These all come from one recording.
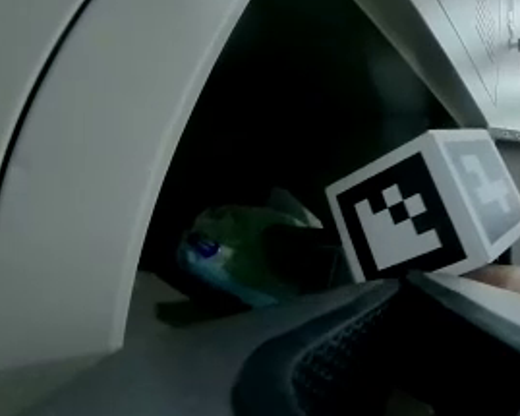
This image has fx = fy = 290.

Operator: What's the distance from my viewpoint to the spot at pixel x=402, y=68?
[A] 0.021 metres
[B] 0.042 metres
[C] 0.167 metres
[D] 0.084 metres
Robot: [C] 0.167 metres
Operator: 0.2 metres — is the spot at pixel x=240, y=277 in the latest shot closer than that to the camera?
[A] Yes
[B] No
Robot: [B] No
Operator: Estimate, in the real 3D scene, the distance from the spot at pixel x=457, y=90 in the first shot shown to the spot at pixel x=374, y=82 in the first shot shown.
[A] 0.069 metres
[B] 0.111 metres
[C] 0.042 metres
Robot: [A] 0.069 metres
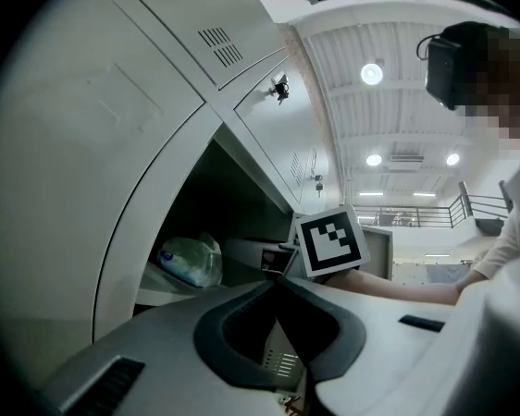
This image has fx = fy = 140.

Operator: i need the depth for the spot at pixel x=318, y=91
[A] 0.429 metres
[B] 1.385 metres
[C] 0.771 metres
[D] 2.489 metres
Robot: [D] 2.489 metres
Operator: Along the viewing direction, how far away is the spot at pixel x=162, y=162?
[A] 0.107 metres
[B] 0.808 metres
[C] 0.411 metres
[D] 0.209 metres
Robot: [A] 0.107 metres
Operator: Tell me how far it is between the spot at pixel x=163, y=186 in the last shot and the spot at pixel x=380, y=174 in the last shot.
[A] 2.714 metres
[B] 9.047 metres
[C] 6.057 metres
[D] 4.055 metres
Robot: [C] 6.057 metres
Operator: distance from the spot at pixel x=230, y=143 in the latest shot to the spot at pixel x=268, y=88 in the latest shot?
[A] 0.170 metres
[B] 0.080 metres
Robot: [A] 0.170 metres
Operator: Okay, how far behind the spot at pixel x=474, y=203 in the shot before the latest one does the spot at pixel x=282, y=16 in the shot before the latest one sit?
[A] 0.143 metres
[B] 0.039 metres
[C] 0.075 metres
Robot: [C] 0.075 metres
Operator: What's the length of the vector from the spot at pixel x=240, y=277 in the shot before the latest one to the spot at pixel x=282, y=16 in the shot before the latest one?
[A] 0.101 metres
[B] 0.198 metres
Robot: [B] 0.198 metres
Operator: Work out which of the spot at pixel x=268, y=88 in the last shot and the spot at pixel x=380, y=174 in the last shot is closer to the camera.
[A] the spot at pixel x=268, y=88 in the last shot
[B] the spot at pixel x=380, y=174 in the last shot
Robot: [A] the spot at pixel x=268, y=88 in the last shot
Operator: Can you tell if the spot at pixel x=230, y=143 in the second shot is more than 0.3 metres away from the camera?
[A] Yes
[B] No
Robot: [B] No
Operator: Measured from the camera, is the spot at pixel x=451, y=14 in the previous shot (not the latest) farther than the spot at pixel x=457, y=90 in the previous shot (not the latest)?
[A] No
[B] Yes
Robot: [A] No
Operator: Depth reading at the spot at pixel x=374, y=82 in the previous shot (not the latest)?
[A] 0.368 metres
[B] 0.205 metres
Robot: [B] 0.205 metres
